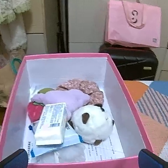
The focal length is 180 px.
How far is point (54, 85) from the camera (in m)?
0.456
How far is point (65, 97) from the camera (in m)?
0.350
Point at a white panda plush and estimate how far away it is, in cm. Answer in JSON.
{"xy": [93, 126], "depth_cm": 30.8}
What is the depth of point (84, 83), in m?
0.420
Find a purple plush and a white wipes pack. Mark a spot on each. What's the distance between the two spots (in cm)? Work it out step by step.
Purple plush: at (65, 100), depth: about 34.3 cm
White wipes pack: at (52, 126), depth: about 26.4 cm
Gap in the image plane: about 4.5 cm
Depth gap = 34.3 - 26.4 = 7.9 cm
Straight-line distance = sqrt(gap in the image plane^2 + depth gap^2) = sqrt(4.5^2 + 7.9^2) = 9.1 cm
